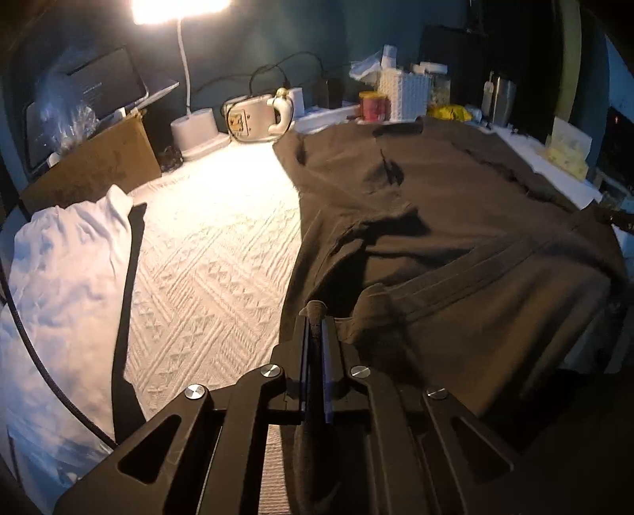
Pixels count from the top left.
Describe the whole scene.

A black gripper reaches over a table covered with a pale patterned cloth, with a dark garment spread out on the right and white fabric on the left. Along the back are a lit lamp, a mug, a cardboard box, and various small containers. The room behind is dim, with most of the light coming from the lamp.

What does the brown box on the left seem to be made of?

Cardboard

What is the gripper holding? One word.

Fabric

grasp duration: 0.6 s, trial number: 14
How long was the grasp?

0.6 s

Based on this photo, what's the distance between the spot at pixel column 216, row 225 and the dark brown T-shirt near column 455, row 221? In cm, please.

24.8 centimeters

